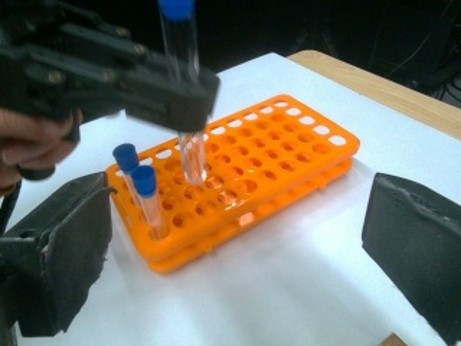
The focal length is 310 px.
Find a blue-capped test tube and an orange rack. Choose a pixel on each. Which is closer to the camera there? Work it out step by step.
Blue-capped test tube: pixel (143, 173), depth: about 21.2 cm
Orange rack: pixel (281, 150), depth: about 31.7 cm
Depths: 21.2 < 31.7
Closer: blue-capped test tube
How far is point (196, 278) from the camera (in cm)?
27.9
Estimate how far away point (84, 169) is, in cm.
40.3
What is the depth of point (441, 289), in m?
0.07
